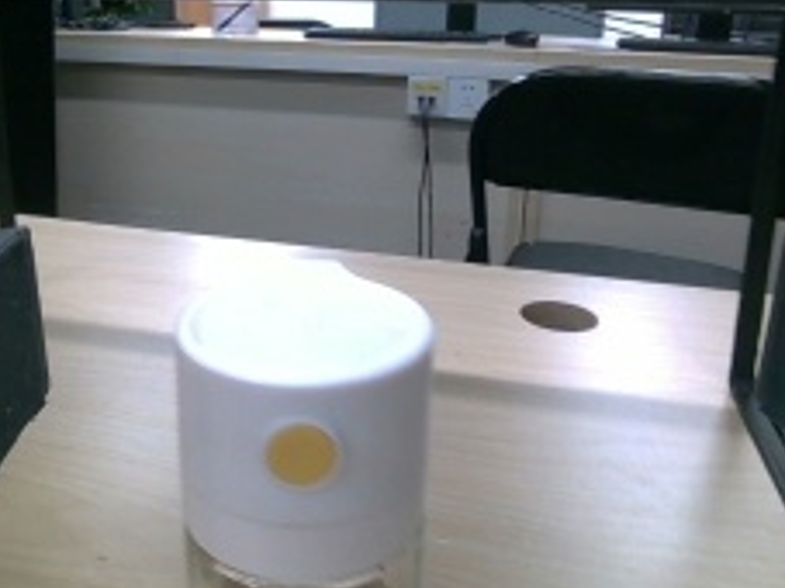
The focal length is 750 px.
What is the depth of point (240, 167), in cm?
173.3
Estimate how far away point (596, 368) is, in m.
0.427
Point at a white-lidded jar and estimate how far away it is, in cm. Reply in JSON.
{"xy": [302, 340], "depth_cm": 16.3}
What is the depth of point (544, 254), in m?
1.221
